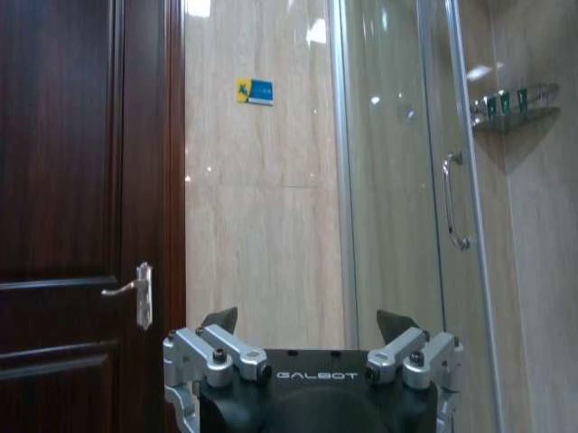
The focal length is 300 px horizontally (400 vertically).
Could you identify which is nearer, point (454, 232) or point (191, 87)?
point (454, 232)

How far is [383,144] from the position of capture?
0.874 meters

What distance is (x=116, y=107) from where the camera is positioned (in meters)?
0.907

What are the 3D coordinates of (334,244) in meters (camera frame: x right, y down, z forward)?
(0.141, 0.065, 0.990)

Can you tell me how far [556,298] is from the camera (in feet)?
3.653

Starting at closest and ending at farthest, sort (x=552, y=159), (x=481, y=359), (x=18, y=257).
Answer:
(x=481, y=359)
(x=18, y=257)
(x=552, y=159)

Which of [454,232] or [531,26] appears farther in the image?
[531,26]

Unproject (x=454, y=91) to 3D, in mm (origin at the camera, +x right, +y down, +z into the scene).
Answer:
(360, -213, 651)

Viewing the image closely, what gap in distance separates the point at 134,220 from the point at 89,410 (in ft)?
1.363

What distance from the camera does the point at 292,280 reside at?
0.931 m

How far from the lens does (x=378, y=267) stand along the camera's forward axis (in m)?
0.865

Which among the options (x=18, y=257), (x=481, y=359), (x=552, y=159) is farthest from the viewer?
(x=552, y=159)

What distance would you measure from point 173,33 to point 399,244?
0.809 meters

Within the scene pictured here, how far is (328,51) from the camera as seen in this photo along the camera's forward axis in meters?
1.057

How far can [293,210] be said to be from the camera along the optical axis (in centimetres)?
95.6

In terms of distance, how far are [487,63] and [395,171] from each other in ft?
3.025

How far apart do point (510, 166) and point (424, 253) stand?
0.916m

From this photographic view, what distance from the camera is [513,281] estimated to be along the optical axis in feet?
4.049

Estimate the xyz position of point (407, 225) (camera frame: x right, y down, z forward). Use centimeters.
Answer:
(29.2, 1.3, 74.5)

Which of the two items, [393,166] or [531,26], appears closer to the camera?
[393,166]

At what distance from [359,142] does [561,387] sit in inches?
40.48

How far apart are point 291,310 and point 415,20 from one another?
0.693 m

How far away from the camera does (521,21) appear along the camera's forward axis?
4.091 ft
